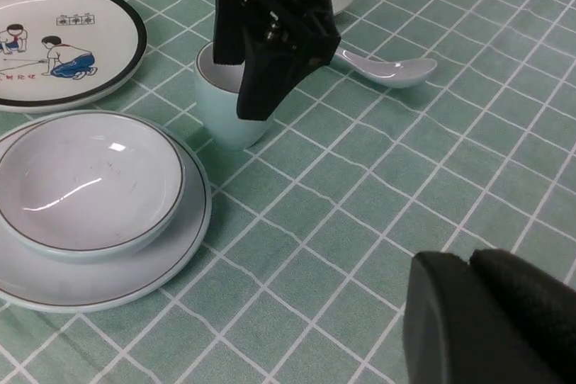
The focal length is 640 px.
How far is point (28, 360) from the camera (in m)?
0.39
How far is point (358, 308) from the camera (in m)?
0.43
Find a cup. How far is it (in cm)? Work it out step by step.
Location: (234, 131)
Opposite edges: (198, 52), (251, 144)
Span in pixels = √((251 - 198)² + (144 - 52)²) = 106 px
Physical span ≈ 8.9 cm
Depth = focal length · physical span / span in pixels = 640 · 8.9 / 106 = 53.7 cm
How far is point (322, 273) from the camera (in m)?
0.45
